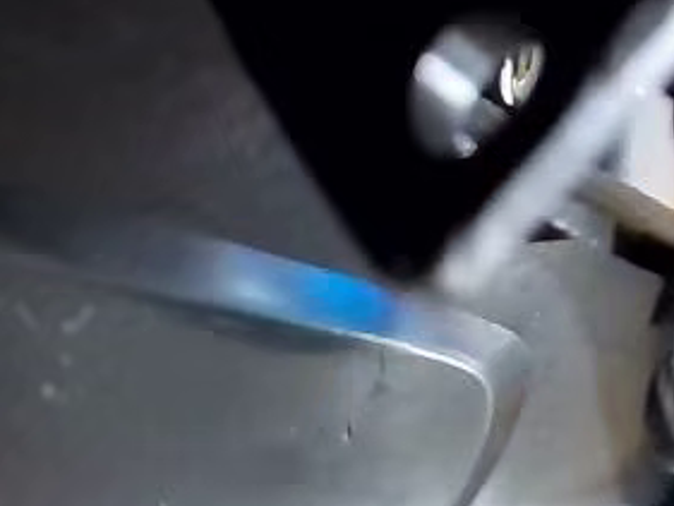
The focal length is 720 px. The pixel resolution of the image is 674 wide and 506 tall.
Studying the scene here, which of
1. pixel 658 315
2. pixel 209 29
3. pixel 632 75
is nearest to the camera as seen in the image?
pixel 632 75

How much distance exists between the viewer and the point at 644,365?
0.554ft

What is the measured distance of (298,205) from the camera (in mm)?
125

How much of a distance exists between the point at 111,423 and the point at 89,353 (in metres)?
0.013

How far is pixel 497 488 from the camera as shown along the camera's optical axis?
0.572ft

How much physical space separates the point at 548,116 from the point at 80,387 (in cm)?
8.9

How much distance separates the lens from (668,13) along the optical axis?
2.20 inches

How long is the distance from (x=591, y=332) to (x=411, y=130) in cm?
9.6

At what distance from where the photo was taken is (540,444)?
17.2 centimetres

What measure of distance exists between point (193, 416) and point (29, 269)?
0.037 metres

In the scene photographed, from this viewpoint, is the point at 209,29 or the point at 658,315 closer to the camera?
the point at 209,29

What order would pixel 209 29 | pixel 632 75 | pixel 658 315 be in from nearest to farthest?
pixel 632 75 → pixel 209 29 → pixel 658 315

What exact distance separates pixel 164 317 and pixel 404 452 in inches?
2.37

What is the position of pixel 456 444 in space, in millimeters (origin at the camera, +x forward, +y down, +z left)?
(157, 42, -27)

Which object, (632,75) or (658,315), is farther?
(658,315)

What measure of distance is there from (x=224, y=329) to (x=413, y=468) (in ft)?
0.184

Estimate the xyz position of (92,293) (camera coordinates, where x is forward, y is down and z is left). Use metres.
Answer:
(0.119, 0.006, 0.036)

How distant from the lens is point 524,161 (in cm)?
7.0

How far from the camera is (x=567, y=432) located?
0.174 m

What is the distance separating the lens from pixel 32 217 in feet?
0.369

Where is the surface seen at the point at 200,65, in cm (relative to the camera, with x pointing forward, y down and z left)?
(11.2, -2.8, 1.9)

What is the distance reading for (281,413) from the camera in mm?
139
